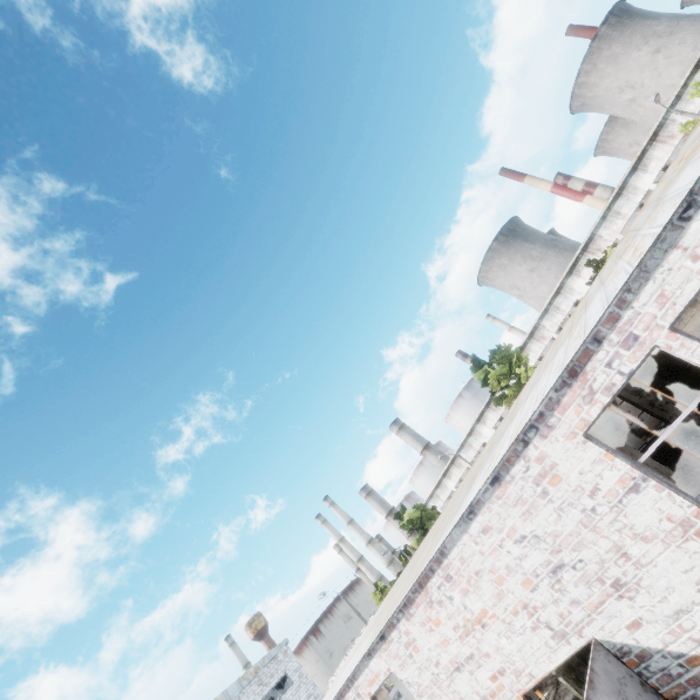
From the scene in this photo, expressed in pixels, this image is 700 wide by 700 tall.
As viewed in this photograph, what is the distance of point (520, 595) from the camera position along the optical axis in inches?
281

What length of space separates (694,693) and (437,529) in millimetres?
6130

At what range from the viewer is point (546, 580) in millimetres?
6774

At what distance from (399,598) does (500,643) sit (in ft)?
9.35

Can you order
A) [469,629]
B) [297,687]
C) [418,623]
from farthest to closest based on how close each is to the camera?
[297,687] → [418,623] → [469,629]

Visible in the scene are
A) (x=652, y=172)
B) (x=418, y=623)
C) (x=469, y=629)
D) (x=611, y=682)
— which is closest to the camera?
(x=611, y=682)

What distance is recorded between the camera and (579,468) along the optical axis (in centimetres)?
611

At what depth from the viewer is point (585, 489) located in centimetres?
611

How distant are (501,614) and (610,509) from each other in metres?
3.34

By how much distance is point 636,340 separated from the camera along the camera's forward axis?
17.6 ft

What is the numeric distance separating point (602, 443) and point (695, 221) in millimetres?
3345

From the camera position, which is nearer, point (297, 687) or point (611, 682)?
point (611, 682)

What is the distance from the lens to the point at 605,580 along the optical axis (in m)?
6.17

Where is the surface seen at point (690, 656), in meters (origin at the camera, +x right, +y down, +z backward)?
(5.11, 4.60, -5.65)

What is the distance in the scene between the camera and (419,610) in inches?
345

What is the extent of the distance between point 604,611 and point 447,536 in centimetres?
269

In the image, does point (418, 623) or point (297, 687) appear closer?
point (418, 623)

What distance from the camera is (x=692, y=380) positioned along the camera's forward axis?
14.2 meters

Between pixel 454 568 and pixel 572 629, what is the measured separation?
219cm

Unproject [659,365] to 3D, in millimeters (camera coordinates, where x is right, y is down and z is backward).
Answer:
(12284, 616, -14995)

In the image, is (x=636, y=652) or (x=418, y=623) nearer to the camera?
(x=636, y=652)

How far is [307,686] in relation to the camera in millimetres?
32433

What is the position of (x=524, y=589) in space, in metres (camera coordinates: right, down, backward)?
(3.30, 4.51, -7.06)
